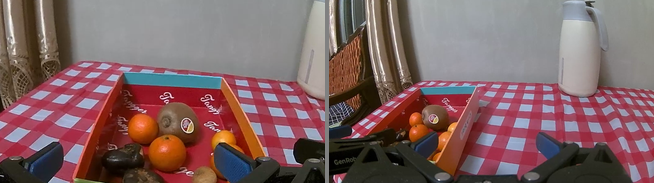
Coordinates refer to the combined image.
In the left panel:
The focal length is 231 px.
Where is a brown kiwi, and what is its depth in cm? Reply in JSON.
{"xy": [178, 124], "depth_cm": 26.1}
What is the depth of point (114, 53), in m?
0.64
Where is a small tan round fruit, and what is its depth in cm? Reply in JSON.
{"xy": [204, 178], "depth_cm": 20.6}
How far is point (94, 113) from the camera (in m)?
0.36
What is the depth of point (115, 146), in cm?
27.8
